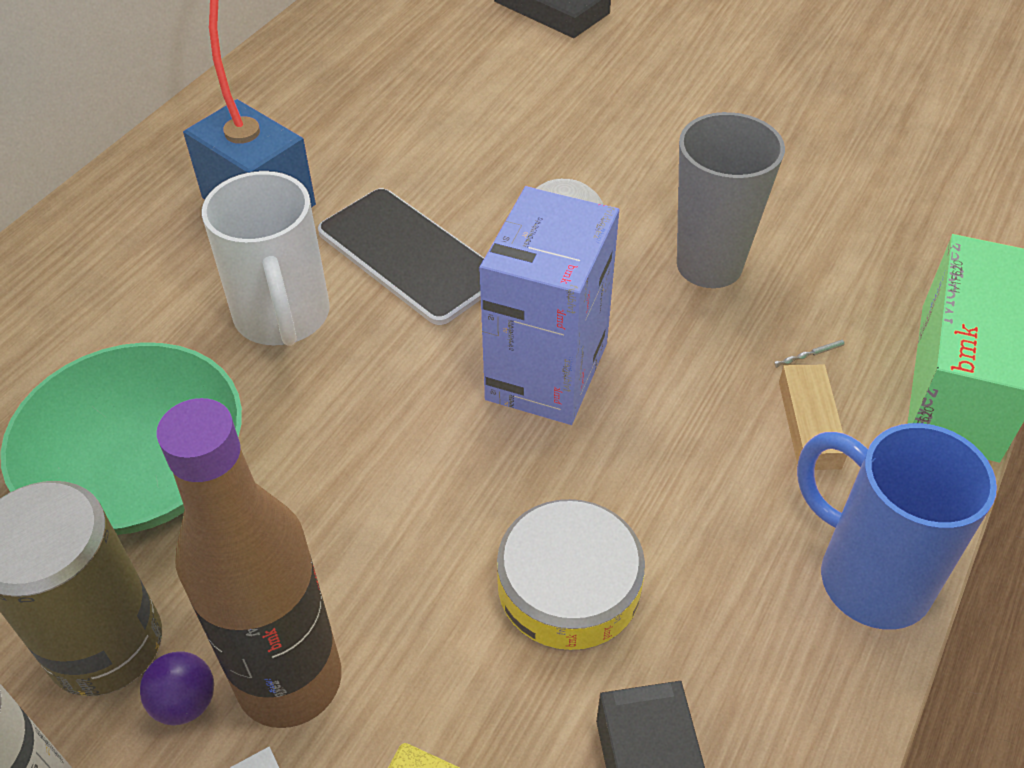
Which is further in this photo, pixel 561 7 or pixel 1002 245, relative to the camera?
pixel 561 7

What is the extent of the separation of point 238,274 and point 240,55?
371 mm

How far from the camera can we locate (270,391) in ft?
2.455

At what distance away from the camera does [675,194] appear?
2.880ft

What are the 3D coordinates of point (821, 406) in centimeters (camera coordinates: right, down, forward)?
(20.3, 1.5, 71.4)

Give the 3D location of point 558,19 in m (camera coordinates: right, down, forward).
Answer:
(0.043, -0.341, 1.016)

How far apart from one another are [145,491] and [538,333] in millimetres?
269

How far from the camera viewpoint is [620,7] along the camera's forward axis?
1.055m

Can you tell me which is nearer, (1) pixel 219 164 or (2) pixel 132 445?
(2) pixel 132 445

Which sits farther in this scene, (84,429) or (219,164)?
(219,164)

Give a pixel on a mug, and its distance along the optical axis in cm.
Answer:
[267, 257], 71.0 cm

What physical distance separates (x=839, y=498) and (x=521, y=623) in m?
0.224

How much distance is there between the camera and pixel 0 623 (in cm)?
63.7

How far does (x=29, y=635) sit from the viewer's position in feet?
1.804

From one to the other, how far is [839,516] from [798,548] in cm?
3.7

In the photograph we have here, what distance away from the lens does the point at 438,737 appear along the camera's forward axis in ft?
1.940

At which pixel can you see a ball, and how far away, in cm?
(177, 688), 57.2 cm

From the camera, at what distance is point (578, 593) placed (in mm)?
608

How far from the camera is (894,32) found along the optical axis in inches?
40.34
